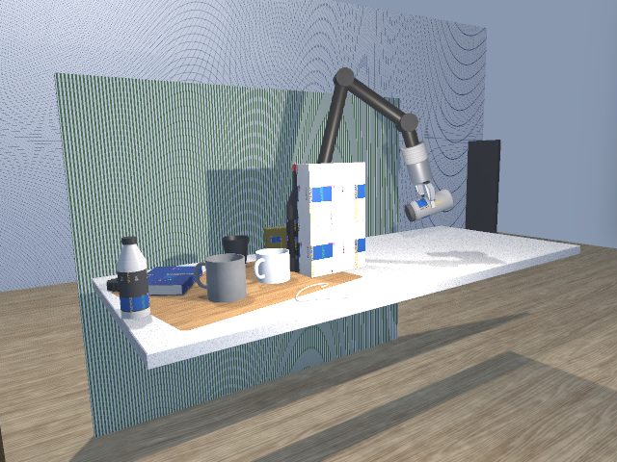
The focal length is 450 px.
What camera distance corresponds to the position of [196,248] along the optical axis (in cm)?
170.8

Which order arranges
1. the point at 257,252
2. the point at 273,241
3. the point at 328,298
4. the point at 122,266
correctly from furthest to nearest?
the point at 273,241 → the point at 257,252 → the point at 328,298 → the point at 122,266

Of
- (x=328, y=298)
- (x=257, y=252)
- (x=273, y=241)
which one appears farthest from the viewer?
(x=273, y=241)

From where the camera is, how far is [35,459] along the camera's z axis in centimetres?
148.6

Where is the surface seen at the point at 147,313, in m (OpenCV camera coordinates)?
(-0.337, 0.173, 0.947)

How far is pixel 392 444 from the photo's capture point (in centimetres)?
151.0

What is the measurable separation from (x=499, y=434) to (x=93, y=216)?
1568 mm

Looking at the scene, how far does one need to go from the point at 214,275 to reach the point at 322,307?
0.829 feet

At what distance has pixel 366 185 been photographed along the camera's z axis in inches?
83.92

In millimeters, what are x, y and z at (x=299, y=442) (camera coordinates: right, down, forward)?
(-31, 723, 1535)

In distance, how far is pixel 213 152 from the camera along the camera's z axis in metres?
1.699

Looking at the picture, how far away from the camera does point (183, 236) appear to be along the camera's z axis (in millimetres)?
1676

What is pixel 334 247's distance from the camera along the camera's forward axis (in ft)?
4.056

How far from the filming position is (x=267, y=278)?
1159mm

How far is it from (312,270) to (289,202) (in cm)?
20.3

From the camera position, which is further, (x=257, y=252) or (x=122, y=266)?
(x=257, y=252)

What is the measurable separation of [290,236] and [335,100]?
1.446ft

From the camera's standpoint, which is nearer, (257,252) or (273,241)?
(257,252)

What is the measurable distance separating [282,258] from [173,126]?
75.4 centimetres

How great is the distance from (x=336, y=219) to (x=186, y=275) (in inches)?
16.69

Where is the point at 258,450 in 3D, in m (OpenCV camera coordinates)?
(-0.165, 0.733, 1.496)

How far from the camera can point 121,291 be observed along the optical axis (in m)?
0.920
